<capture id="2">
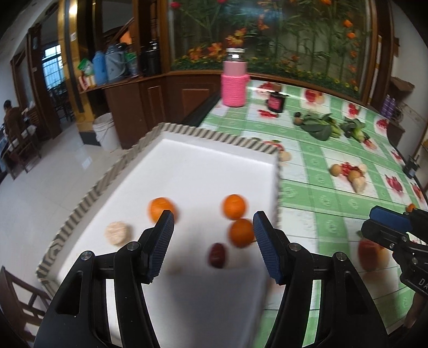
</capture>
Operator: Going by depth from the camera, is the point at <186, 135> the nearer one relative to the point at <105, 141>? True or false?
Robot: true
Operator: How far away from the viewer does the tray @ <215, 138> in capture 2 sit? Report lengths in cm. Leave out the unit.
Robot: 29.1
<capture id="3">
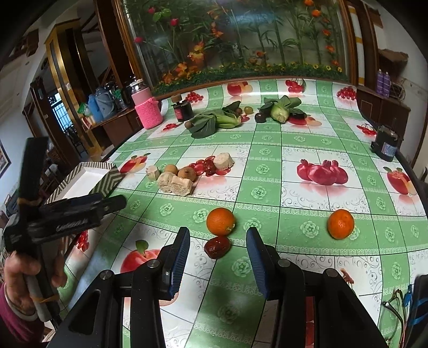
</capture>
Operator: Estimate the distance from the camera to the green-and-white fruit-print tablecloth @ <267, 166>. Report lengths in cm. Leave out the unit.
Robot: 25.2
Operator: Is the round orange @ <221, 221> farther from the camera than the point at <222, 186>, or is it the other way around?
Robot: point at <222, 186>
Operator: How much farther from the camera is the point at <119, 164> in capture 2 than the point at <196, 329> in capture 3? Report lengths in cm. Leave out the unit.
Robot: 10.2
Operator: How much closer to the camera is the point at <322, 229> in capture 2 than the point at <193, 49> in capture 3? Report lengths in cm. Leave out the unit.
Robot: 73.5
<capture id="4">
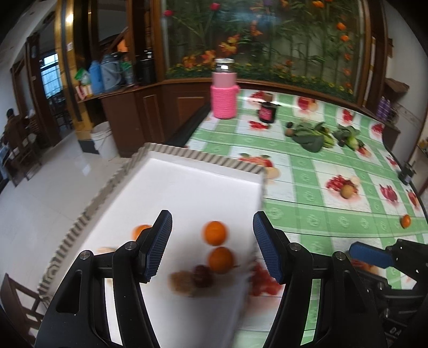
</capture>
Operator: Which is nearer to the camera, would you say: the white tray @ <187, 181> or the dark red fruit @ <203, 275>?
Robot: dark red fruit
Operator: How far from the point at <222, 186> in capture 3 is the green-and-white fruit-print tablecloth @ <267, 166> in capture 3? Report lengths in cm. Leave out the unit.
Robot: 8.0
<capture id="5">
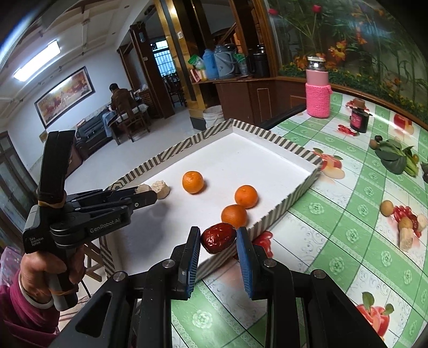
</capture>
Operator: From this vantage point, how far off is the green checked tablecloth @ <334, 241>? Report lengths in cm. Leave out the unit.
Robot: 15.8
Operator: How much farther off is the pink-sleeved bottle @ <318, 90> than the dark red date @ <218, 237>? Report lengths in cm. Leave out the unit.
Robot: 20.9
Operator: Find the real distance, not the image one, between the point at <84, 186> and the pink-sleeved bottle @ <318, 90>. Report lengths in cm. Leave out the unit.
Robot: 315.4
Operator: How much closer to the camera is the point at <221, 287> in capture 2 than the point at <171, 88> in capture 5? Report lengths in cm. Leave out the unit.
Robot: 341.1
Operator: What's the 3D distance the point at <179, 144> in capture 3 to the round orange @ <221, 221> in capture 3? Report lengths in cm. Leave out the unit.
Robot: 26.3
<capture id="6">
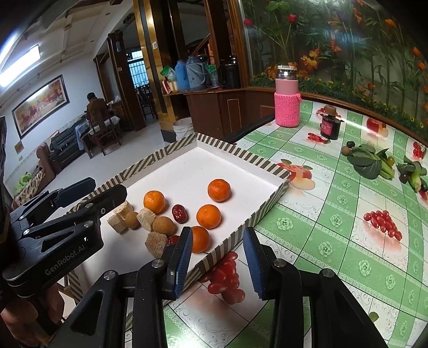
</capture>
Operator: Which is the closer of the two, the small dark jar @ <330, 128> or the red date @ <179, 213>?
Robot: red date
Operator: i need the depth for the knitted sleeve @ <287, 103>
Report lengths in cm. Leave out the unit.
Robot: 38.3
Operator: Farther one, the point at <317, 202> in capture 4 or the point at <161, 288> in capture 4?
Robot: point at <317, 202> in capture 4
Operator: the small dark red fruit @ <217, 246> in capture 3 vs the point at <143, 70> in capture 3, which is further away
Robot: point at <143, 70> in capture 3
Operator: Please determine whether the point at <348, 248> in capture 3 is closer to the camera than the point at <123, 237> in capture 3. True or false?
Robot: true
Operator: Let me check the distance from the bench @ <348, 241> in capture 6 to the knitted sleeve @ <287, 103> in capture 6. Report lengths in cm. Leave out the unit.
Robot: 38.2
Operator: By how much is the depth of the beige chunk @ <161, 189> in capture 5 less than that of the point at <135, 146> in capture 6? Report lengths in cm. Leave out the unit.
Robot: 228.0
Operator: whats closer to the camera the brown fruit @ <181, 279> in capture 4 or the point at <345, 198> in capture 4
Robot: brown fruit @ <181, 279> in capture 4
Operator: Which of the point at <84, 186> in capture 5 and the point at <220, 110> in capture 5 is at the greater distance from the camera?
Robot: point at <84, 186> in capture 5
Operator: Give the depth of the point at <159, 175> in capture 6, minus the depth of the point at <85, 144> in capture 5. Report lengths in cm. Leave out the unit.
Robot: -282.9
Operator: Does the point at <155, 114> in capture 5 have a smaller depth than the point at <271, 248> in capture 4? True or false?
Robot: false
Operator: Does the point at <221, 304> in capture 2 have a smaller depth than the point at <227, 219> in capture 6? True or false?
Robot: true
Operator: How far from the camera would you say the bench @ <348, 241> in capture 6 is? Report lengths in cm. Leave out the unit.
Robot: 16.2
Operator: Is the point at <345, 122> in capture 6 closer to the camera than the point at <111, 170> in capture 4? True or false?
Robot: true
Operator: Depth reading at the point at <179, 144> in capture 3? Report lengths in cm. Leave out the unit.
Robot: 37.3
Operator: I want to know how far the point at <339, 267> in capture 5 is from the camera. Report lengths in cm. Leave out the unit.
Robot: 13.4
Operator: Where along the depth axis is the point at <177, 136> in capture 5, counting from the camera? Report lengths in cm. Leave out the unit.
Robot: 240.6
